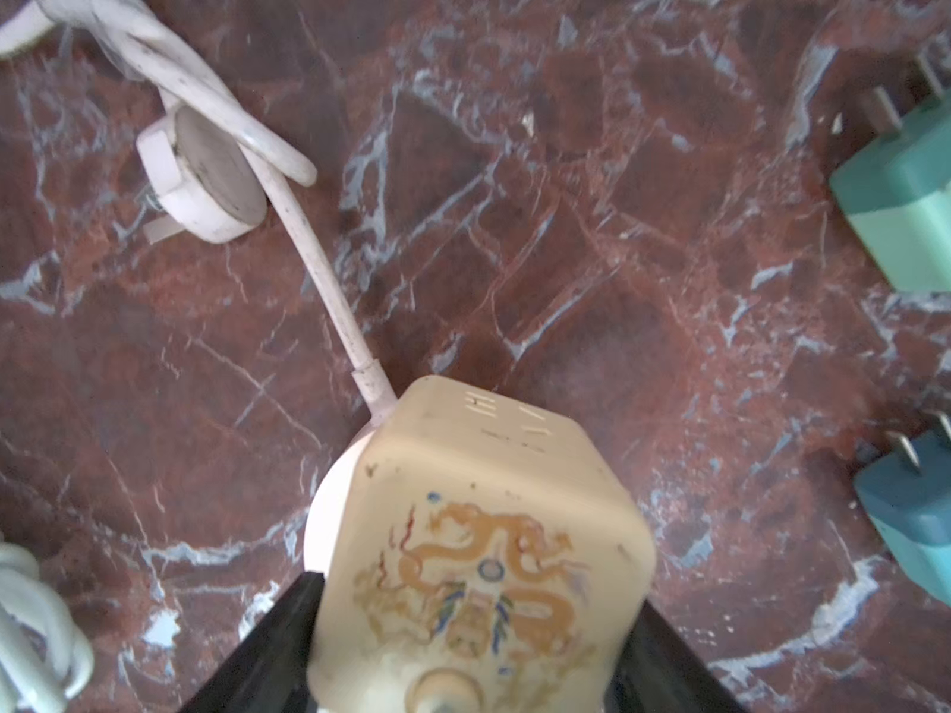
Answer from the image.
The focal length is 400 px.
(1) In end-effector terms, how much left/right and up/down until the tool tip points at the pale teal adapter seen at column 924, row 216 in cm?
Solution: right 13.3 cm, then up 7.1 cm
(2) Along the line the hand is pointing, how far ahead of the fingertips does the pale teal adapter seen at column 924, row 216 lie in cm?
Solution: approx. 5.9 cm
